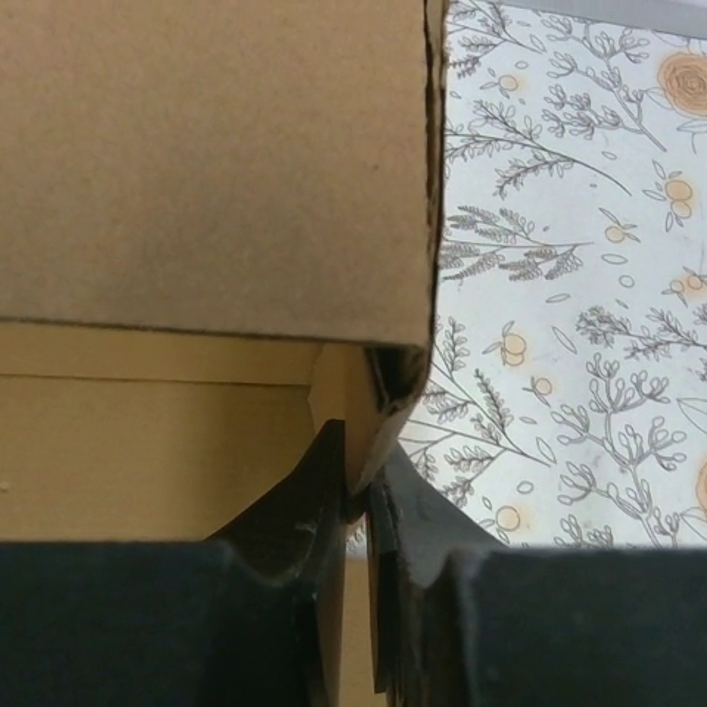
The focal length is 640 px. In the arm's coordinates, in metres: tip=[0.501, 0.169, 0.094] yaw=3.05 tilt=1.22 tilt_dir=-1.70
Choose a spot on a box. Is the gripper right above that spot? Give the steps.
Box: pixel (87, 202)
Going straight down, the gripper lands at: (357, 439)
Offset right in the picture ≈ -0.035 m
Offset up in the picture ≈ 0.004 m
Picture right, in the arm's axes = (cos(yaw), sin(yaw)) = (cos(3.05), sin(3.05)) = (-0.996, 0.091)
Picture up, in the arm's axes = (-sin(yaw), cos(yaw)) = (-0.091, -0.996)
Move = offset right × picture right + offset up × picture up = -0.035 × (-0.996, 0.091) + 0.004 × (-0.091, -0.996) = (0.034, -0.007) m
New position = tip + move = (0.501, 0.169) + (0.034, -0.007) = (0.535, 0.162) m
Length of the move = √(0.034² + (-0.007)²) = 0.035 m
Lined up (within 0.02 m)? 0.035 ≥ 0.02, so no
